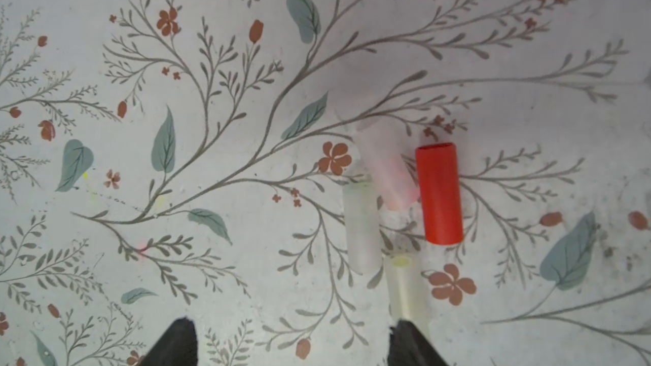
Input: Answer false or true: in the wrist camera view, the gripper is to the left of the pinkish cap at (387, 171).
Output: True
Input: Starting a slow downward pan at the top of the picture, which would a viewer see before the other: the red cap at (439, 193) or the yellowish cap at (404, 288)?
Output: The red cap
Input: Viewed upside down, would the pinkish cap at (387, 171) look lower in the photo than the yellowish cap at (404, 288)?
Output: Yes
